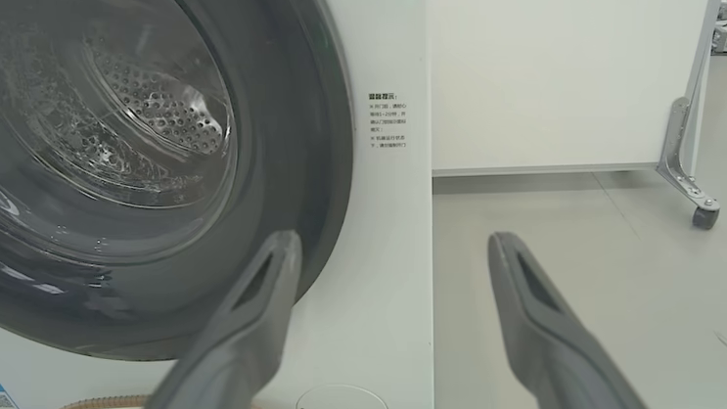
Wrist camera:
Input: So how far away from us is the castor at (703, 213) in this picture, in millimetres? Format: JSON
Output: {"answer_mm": 933}
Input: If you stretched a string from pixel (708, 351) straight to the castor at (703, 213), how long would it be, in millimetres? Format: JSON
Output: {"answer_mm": 369}
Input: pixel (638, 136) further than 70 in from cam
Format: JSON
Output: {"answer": false}
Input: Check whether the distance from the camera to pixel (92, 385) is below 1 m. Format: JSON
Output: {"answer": true}
